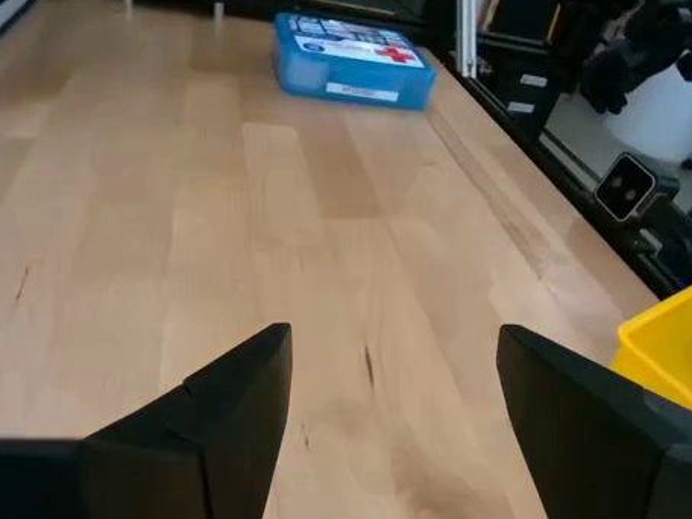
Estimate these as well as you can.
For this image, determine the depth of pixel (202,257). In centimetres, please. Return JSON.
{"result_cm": 31.3}
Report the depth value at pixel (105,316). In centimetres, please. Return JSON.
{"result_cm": 26.4}
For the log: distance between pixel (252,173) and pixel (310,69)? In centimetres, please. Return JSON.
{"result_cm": 17.0}
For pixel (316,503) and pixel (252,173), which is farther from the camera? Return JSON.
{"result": "pixel (252,173)"}
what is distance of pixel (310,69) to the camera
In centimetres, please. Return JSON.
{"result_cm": 50.7}
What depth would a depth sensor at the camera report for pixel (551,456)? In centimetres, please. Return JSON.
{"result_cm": 8.3}
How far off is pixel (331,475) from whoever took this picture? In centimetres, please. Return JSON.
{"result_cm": 22.2}
